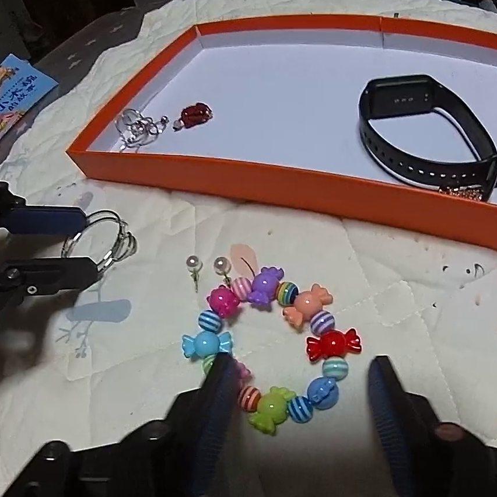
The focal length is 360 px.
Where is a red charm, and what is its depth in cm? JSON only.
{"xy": [332, 344], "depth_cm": 13.3}
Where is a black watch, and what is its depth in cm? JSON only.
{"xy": [409, 94], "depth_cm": 18.7}
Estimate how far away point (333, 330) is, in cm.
13.9
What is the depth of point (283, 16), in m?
0.256
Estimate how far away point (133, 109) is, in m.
0.254
